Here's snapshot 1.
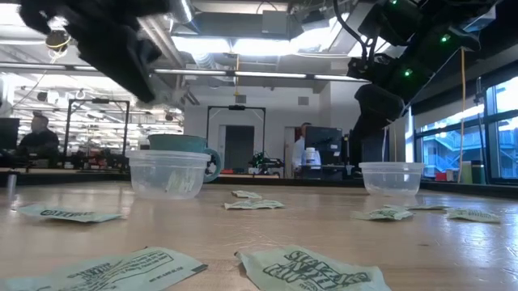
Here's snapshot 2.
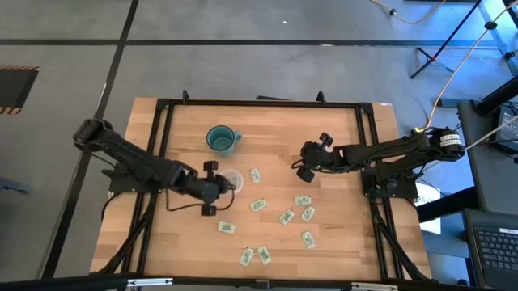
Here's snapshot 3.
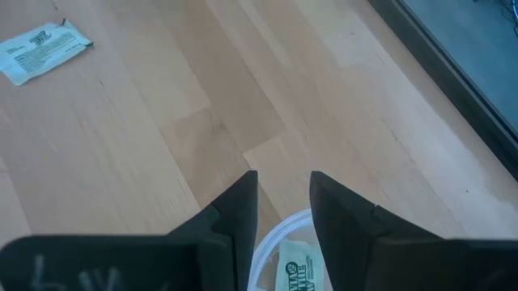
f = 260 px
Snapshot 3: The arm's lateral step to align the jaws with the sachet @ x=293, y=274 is 1.3 cm to the right.
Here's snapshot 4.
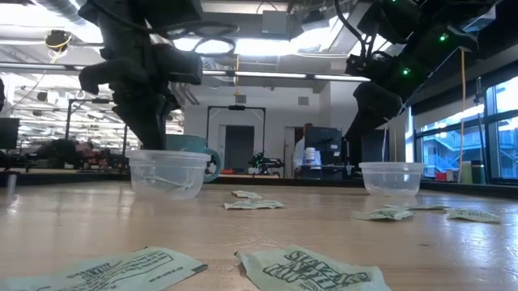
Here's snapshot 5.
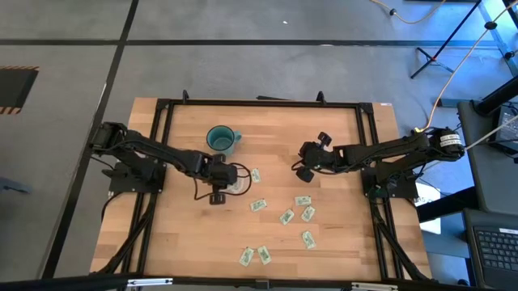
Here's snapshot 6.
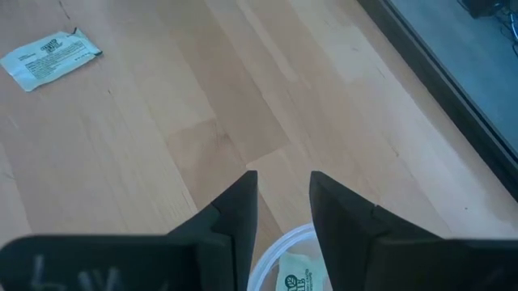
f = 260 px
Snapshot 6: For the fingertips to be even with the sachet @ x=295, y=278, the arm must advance 4.3 cm.
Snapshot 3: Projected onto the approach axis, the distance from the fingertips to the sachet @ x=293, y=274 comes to 4.2 cm.
